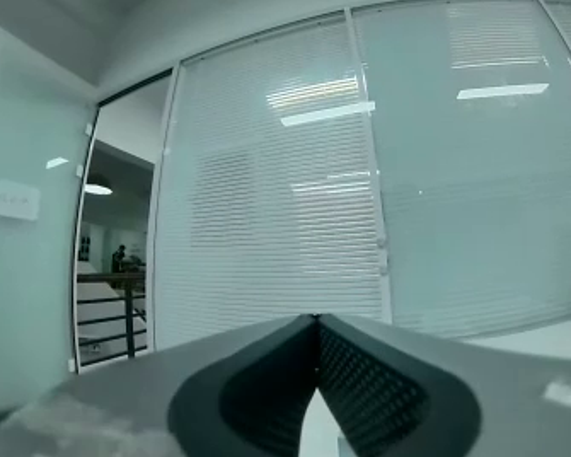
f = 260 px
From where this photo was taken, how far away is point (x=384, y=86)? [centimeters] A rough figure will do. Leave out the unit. 89
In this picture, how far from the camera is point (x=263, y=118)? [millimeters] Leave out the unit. 1072
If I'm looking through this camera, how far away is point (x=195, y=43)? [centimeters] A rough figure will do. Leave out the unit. 122
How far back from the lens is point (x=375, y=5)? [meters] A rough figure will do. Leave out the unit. 0.89
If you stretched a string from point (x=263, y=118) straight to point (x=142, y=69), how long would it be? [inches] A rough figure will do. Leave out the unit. 41
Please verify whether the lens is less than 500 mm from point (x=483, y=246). no
